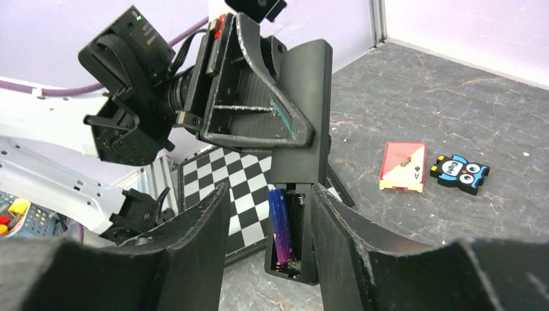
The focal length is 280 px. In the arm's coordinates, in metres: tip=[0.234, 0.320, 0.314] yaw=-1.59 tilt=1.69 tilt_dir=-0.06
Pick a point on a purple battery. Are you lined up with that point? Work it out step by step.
Purple battery: at (280, 227)
Going straight down, the gripper lands at: (283, 212)
Gap right in the image ~ -0.004 m
Gap up in the image ~ -0.006 m
Image right, in the arm's axes = (cos(yaw), sin(yaw)) = (cos(-1.59), sin(-1.59)) = (-0.019, -1.000)
Image up, in the arm's axes = (-sin(yaw), cos(yaw)) = (1.000, -0.019)
Move = gap right * image right + gap up * image up = -0.004 * (-0.019, -1.000) + (-0.006) * (1.000, -0.019) = (-0.006, 0.004) m
New position = tip + move = (0.234, 0.320) + (-0.006, 0.004) = (0.228, 0.324) m
Length of the move = sqrt((-0.006)**2 + 0.004**2) = 0.007 m
Lined up (within 0.02 m)? 0.007 < 0.02, so yes
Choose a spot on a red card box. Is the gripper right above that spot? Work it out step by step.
Red card box: at (403, 166)
Going straight down, the gripper lands at: (283, 212)
Gap right in the image ~ 0.137 m
Gap up in the image ~ 0.228 m
Image right, in the arm's axes = (cos(yaw), sin(yaw)) = (cos(-1.59), sin(-1.59)) = (-0.019, -1.000)
Image up, in the arm's axes = (-sin(yaw), cos(yaw)) = (1.000, -0.019)
Move = gap right * image right + gap up * image up = 0.137 * (-0.019, -1.000) + 0.228 * (1.000, -0.019) = (0.225, -0.141) m
New position = tip + move = (0.234, 0.320) + (0.225, -0.141) = (0.459, 0.179) m
Length of the move = sqrt(0.225**2 + (-0.141)**2) = 0.266 m
Lined up (within 0.02 m)? 0.266 >= 0.02, so no
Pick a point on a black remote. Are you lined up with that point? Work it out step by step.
Black remote: at (303, 97)
Going straight down, the gripper lands at: (283, 212)
Gap right in the image ~ 0.027 m
Gap up in the image ~ 0.058 m
Image right, in the arm's axes = (cos(yaw), sin(yaw)) = (cos(-1.59), sin(-1.59)) = (-0.019, -1.000)
Image up, in the arm's axes = (-sin(yaw), cos(yaw)) = (1.000, -0.019)
Move = gap right * image right + gap up * image up = 0.027 * (-0.019, -1.000) + 0.058 * (1.000, -0.019) = (0.057, -0.028) m
New position = tip + move = (0.234, 0.320) + (0.057, -0.028) = (0.291, 0.292) m
Length of the move = sqrt(0.057**2 + (-0.028)**2) = 0.064 m
Lined up (within 0.02 m)? 0.064 >= 0.02, so no
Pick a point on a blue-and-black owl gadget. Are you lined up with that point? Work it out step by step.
Blue-and-black owl gadget: at (459, 173)
Going straight down, the gripper lands at: (283, 212)
Gap right in the image ~ 0.208 m
Gap up in the image ~ 0.191 m
Image right, in the arm's axes = (cos(yaw), sin(yaw)) = (cos(-1.59), sin(-1.59)) = (-0.019, -1.000)
Image up, in the arm's axes = (-sin(yaw), cos(yaw)) = (1.000, -0.019)
Move = gap right * image right + gap up * image up = 0.208 * (-0.019, -1.000) + 0.191 * (1.000, -0.019) = (0.187, -0.212) m
New position = tip + move = (0.234, 0.320) + (0.187, -0.212) = (0.421, 0.108) m
Length of the move = sqrt(0.187**2 + (-0.212)**2) = 0.283 m
Lined up (within 0.02 m)? 0.283 >= 0.02, so no
